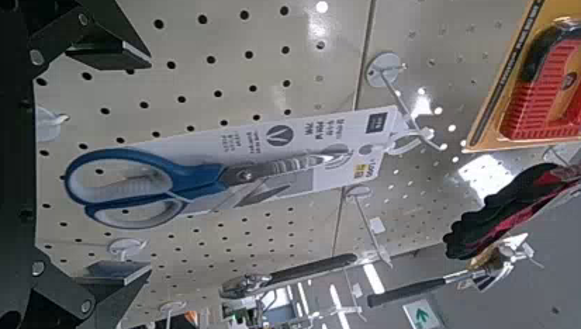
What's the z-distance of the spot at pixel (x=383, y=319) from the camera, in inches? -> 110.2 in
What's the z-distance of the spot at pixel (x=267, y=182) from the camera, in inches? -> 8.2 in
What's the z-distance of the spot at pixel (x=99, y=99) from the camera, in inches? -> 9.0 in
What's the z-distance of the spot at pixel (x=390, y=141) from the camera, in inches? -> 8.4 in
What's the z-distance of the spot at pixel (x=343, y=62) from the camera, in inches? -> 10.3 in
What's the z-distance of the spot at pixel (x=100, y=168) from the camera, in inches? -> 10.6 in
